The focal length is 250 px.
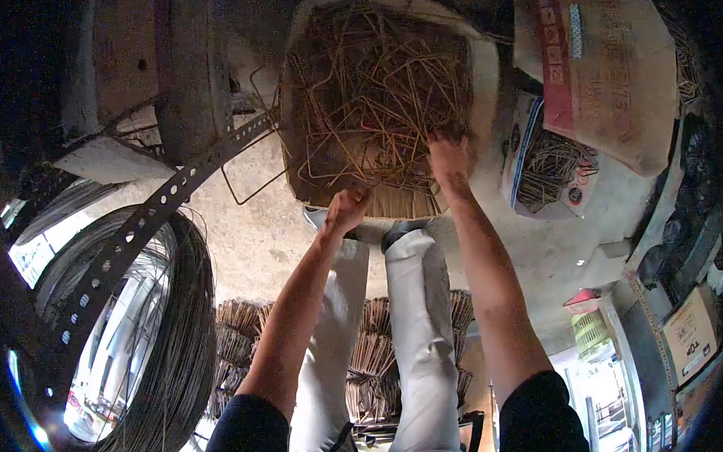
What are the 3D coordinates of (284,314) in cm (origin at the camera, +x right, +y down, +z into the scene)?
(-9.5, 10.8, 28.1)

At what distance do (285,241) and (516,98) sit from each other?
857 mm

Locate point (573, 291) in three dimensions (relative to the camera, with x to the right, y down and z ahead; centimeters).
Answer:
(120.4, 36.5, 98.1)

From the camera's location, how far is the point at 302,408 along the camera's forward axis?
34.9cm

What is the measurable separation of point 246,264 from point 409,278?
700 millimetres

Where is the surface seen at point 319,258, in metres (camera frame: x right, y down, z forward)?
(-0.063, 0.048, 0.365)

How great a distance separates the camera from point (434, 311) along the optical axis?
17.92 inches

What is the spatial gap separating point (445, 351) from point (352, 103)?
520 millimetres

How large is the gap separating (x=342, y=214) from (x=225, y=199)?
52.3 cm

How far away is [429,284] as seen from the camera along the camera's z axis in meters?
0.513

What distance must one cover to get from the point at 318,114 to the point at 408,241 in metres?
0.397

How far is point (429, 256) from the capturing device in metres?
0.582

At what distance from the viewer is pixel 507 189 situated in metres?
0.592

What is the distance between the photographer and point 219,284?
3.434 feet

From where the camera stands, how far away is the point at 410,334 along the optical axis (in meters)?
0.454

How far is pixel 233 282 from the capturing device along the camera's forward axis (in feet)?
3.349

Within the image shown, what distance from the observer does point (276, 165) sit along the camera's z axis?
0.667m
